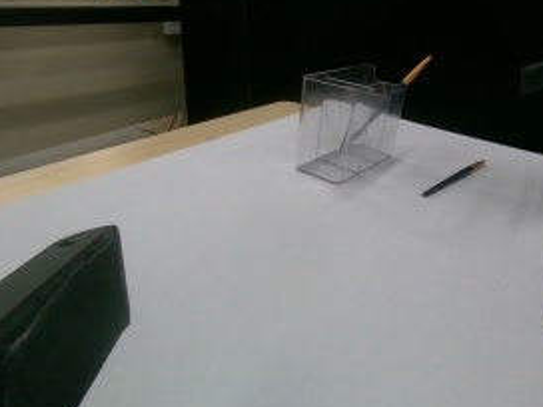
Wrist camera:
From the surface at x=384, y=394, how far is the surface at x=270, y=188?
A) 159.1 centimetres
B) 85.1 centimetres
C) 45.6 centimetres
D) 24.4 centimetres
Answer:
D
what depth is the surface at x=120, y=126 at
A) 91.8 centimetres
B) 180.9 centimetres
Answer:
B
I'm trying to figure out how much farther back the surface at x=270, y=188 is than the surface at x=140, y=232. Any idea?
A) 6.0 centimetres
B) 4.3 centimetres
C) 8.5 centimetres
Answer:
C
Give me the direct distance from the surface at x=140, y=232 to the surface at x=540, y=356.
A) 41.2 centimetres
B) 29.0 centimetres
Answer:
B
